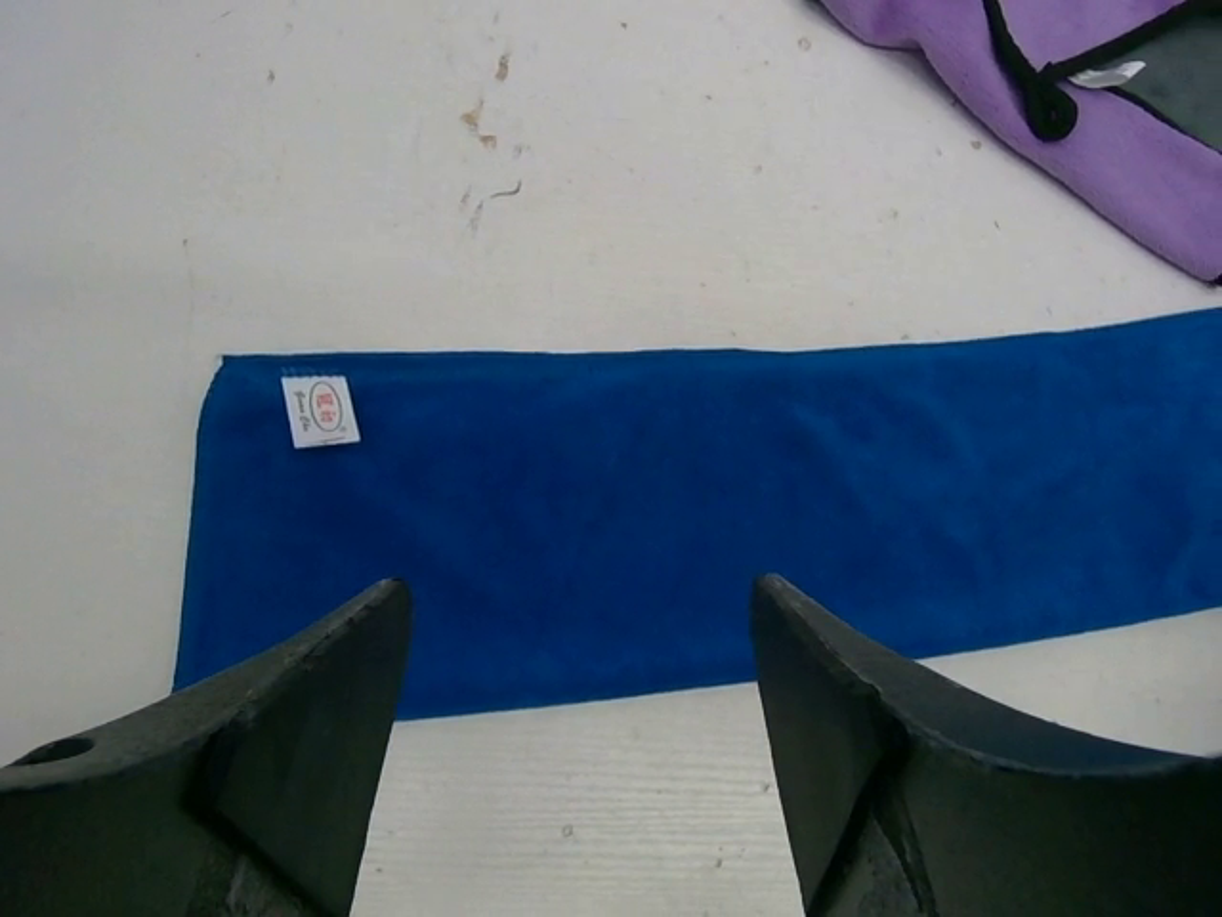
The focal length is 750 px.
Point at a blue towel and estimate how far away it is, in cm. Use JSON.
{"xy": [579, 511], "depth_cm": 32.0}
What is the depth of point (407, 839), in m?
0.289
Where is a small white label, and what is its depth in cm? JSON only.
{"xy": [316, 400], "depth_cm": 31.3}
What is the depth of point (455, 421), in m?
0.320
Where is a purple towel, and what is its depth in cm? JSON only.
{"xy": [1152, 176], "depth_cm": 40.2}
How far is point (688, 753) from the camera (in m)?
0.313
